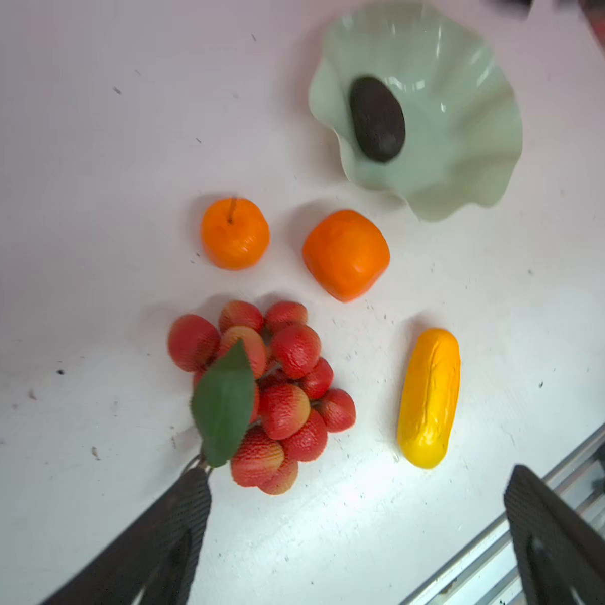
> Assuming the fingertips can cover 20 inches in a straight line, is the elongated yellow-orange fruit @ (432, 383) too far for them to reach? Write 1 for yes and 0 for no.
0
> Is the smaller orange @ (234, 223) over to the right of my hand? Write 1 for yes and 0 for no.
0
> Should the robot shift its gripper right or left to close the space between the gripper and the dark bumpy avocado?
right
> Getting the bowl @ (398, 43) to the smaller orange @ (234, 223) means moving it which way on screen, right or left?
left
